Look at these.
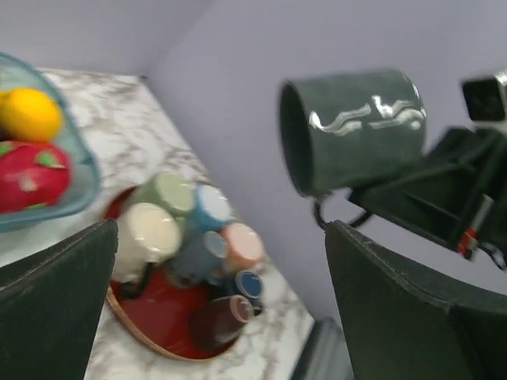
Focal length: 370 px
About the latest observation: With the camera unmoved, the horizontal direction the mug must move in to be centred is left.
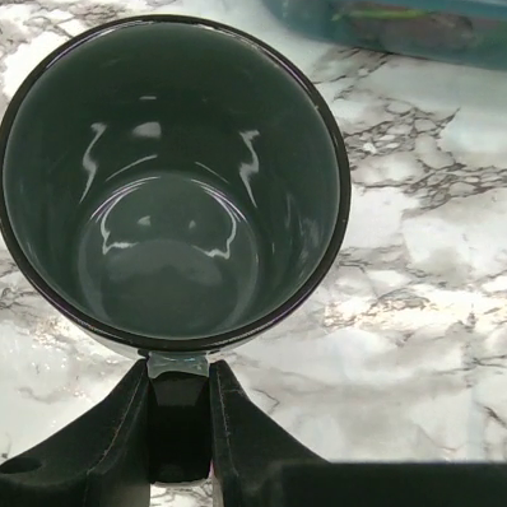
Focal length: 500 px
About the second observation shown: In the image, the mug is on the left.
